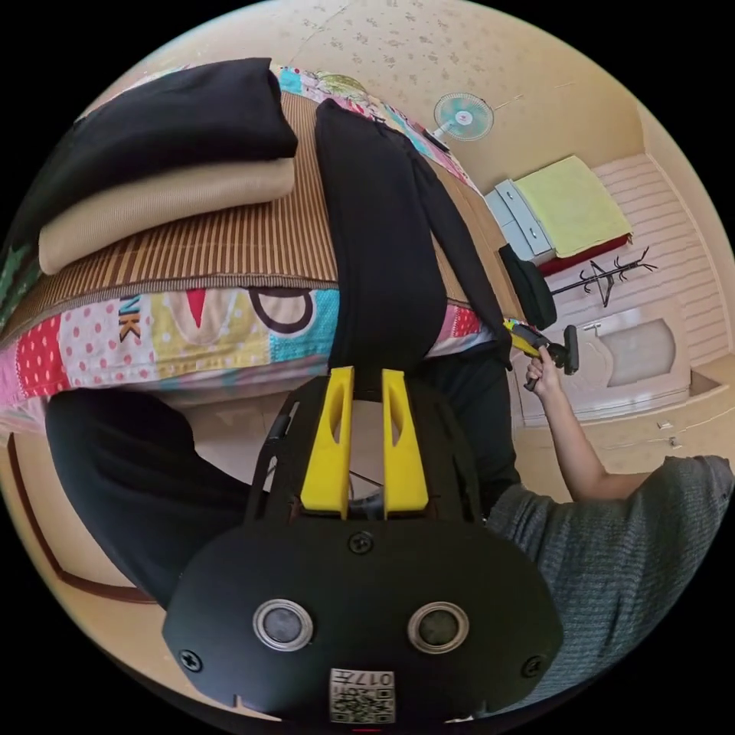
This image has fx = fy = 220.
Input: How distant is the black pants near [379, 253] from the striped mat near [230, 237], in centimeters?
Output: 20.0 centimetres
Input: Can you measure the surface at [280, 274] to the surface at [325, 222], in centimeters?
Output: 12.7 centimetres
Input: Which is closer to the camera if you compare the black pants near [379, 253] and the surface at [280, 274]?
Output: the surface at [280, 274]
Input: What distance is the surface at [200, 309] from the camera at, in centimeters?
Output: 16.7 centimetres
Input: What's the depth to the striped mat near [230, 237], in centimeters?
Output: 18.4 centimetres
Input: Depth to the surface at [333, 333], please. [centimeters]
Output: 26.5 centimetres
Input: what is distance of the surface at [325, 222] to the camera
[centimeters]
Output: 26.5 centimetres
